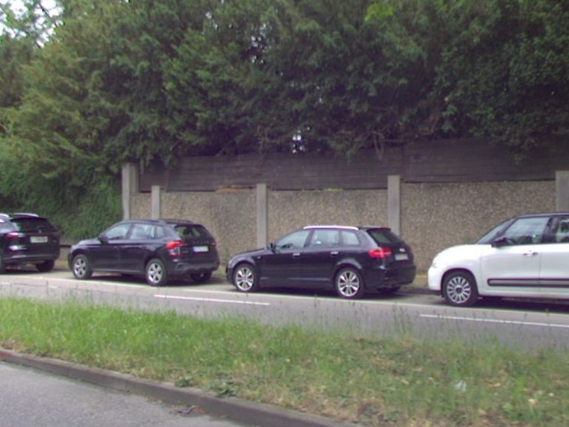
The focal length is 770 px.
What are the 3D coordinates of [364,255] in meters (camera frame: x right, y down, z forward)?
(1.54, 0.78, 14.79)

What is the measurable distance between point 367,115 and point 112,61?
796 centimetres

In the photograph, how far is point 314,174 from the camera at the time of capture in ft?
66.1

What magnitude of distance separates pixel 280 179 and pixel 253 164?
3.45ft

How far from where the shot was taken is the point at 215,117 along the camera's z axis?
69.4 ft

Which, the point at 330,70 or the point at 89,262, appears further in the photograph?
the point at 330,70

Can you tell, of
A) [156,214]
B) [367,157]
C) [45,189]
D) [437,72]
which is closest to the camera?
[437,72]

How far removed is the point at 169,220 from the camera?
18.7 meters

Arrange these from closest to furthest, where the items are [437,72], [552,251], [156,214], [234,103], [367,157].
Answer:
[552,251]
[437,72]
[367,157]
[234,103]
[156,214]

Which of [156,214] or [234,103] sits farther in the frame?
[156,214]

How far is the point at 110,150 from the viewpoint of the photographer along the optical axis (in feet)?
77.7

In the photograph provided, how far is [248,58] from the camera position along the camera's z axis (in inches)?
848

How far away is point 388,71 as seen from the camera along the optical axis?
17350mm

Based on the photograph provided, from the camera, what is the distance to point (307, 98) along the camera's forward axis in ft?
70.4

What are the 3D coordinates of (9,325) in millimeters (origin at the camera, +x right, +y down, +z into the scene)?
(-3263, 1296, 9225)

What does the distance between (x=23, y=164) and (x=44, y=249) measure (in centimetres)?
381

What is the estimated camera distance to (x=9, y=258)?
69.1 feet

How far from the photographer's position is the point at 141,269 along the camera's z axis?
1828cm

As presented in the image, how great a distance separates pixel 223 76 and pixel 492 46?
7207 millimetres

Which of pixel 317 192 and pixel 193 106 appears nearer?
pixel 317 192

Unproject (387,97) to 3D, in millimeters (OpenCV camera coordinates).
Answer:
(2441, -2670, 18223)

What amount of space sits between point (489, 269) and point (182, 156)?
47.0 feet

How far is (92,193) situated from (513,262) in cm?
1522
